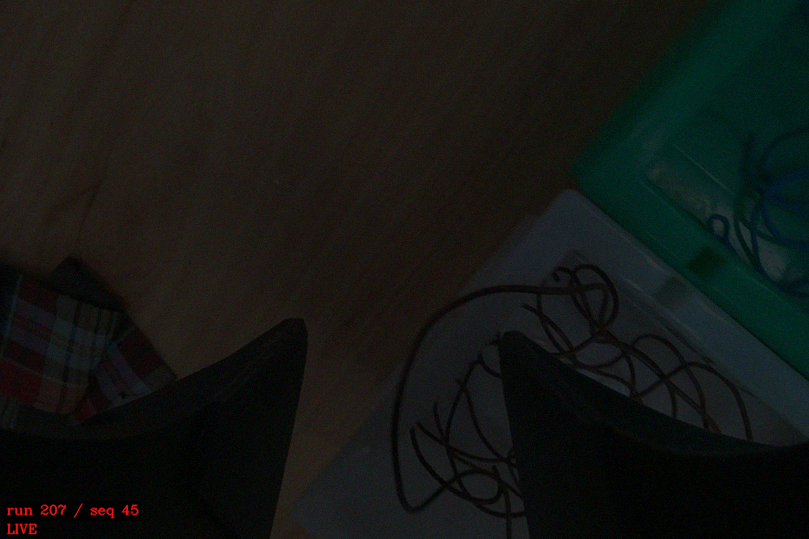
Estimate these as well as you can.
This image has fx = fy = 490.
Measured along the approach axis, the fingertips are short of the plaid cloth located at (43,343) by 3 cm.
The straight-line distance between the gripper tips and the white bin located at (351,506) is 5 cm.
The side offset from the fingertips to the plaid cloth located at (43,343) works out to 16 cm left.
